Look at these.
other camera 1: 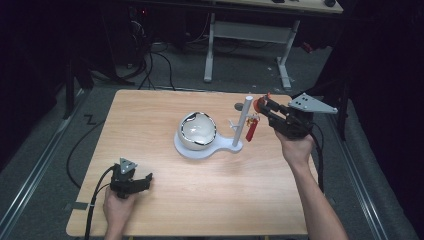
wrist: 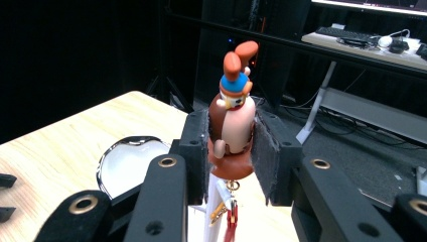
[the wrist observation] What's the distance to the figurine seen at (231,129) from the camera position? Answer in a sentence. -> It's 0.09m away.
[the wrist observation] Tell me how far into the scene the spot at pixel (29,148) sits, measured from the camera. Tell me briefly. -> About 0.48m from the camera.
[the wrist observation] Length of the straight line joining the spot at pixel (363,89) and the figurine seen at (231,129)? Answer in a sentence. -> The distance is about 1.90m.
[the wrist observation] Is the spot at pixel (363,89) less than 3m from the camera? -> Yes.
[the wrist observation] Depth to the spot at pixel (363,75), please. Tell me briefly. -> Around 1.58m.
